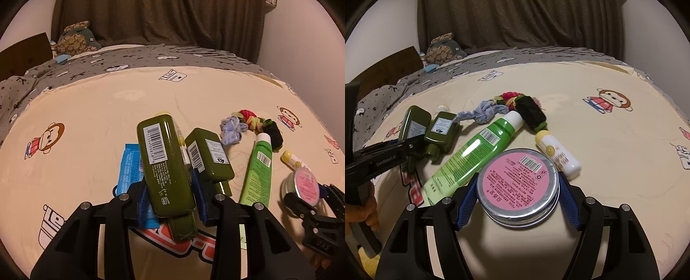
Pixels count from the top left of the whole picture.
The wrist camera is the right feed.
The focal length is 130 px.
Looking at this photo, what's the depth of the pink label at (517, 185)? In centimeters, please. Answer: It's 9.4 cm away.
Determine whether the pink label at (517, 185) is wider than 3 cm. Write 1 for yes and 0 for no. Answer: 1
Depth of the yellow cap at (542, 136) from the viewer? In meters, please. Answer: Depth: 0.147 m.
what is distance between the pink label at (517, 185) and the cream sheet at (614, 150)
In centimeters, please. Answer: Close to 12.6 cm.
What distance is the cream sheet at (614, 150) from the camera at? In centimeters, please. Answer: 13.0 cm.
